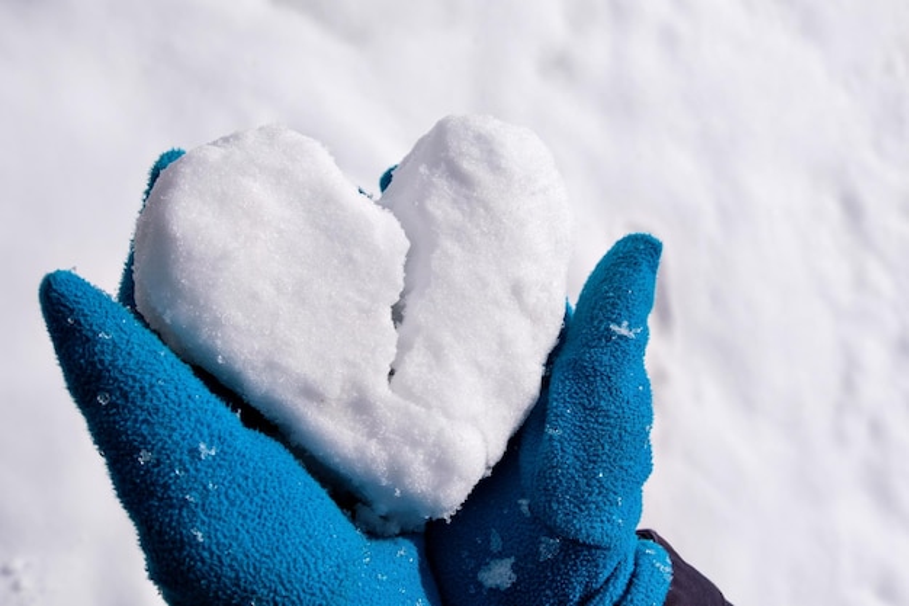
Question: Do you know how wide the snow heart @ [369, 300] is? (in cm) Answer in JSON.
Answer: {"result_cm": 13.5}

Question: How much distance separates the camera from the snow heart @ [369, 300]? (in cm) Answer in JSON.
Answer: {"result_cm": 42.1}

